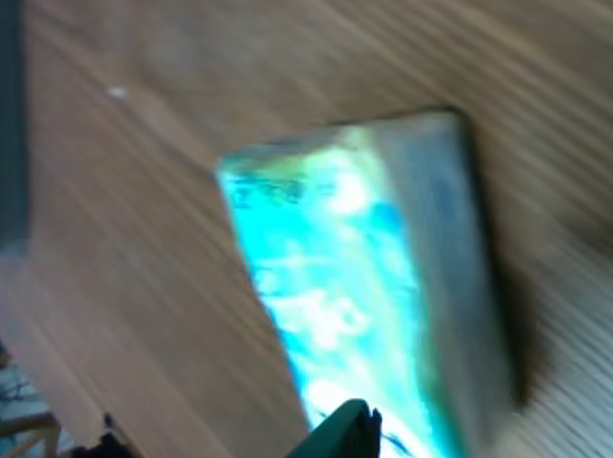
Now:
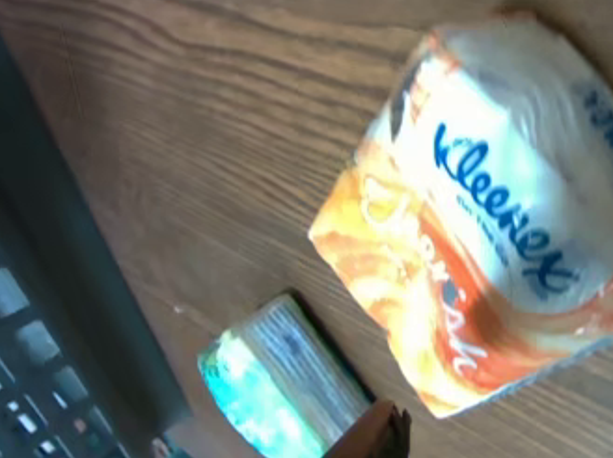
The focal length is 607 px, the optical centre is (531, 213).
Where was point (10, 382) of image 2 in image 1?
out of view
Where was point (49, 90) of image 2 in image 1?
out of view
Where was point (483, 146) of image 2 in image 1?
out of view
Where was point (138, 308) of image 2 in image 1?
[23, 72]
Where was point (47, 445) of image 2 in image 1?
out of view
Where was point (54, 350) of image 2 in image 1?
out of view
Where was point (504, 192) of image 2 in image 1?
out of view
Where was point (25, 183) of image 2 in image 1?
out of view
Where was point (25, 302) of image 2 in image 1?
out of view
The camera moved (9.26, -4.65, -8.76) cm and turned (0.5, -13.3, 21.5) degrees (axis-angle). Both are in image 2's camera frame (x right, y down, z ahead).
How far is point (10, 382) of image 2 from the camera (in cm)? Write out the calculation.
Match in image 1: out of view, so can't triangulate
Estimated depth ≈ 32.0 cm
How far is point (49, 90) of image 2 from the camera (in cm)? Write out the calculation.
Match in image 1: out of view, so can't triangulate
Estimated depth ≈ 28.0 cm
